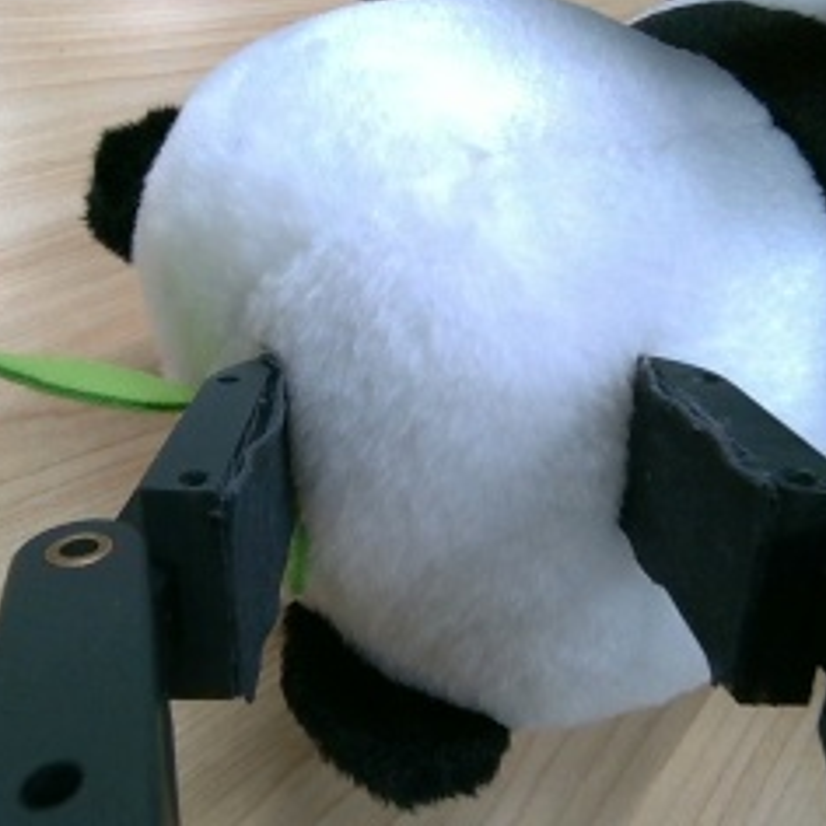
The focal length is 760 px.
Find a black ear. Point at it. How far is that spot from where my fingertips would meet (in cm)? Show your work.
Where the fingertips would meet: pixel (449, 419), depth ~ 11.2 cm
Black ear: pixel (421, 747), depth ~ 9.8 cm
Forward = object depth - fingertip depth = 9.8 - 11.2 = -1.4 cm
Right of the fingertips ~ -0.5 cm
Down from the fingertips ~ 4.2 cm
Distance = sqrt(forward**2 + right**2 + down**2) = sqrt((-1.4)**2 + (-0.5)**2 + 4.2**2) = 4.5 cm
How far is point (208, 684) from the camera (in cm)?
7.6
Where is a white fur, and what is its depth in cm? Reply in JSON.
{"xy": [481, 201], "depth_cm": 10.2}
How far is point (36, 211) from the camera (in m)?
0.21
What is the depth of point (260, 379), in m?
0.09
